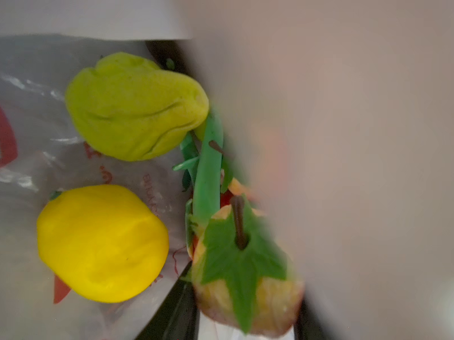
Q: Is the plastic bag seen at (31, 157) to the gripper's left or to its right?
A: left
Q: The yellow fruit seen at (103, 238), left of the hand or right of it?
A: left
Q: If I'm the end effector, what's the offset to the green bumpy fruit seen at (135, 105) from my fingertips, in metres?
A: left 0.059 meters / up 0.068 meters / forward 0.045 meters
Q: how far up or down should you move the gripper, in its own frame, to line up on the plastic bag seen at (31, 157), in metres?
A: up 0.037 meters
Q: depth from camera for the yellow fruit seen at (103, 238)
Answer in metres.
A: about 0.111 meters
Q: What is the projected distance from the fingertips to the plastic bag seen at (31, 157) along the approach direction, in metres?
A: about 0.050 meters
